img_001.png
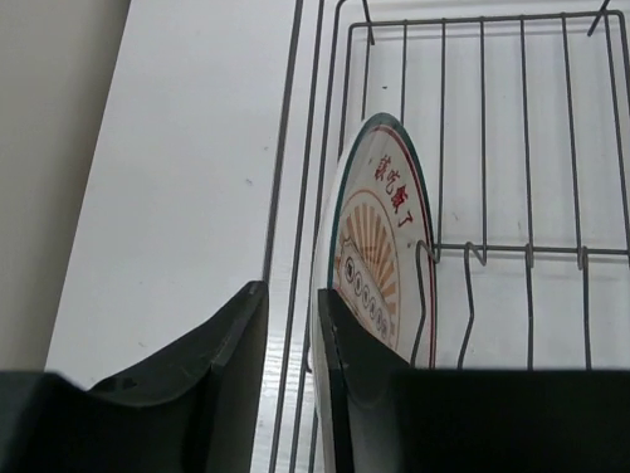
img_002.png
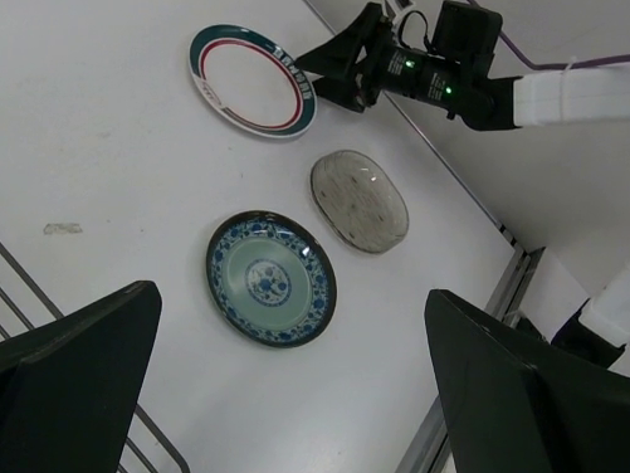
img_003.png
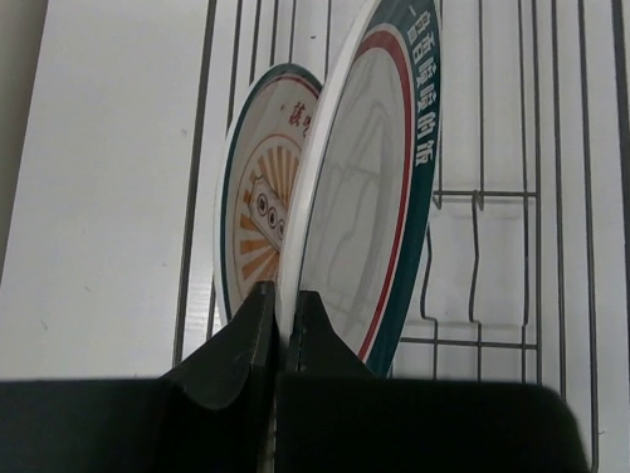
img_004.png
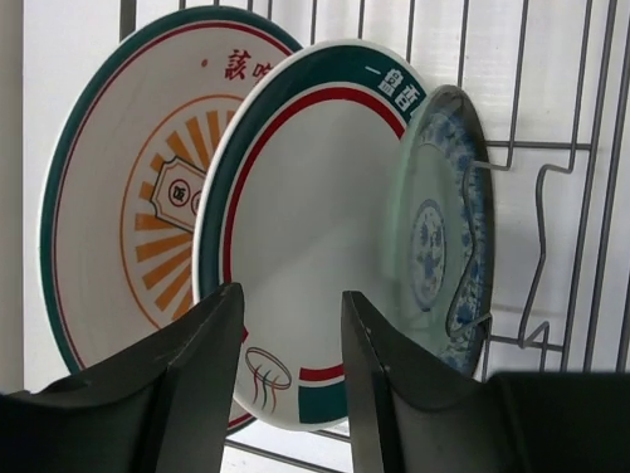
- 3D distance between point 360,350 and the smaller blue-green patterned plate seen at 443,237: 15.4 cm
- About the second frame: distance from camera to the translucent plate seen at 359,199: 65.6 cm
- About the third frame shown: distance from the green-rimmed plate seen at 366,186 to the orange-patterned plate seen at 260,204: 7.9 cm
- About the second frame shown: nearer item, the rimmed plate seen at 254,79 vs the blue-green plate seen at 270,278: The blue-green plate
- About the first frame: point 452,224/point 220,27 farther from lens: Point 220,27
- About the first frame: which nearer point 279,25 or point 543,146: Point 543,146
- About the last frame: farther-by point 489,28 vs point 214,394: 18.1 cm
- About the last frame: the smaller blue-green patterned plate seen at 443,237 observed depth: 23.9 cm
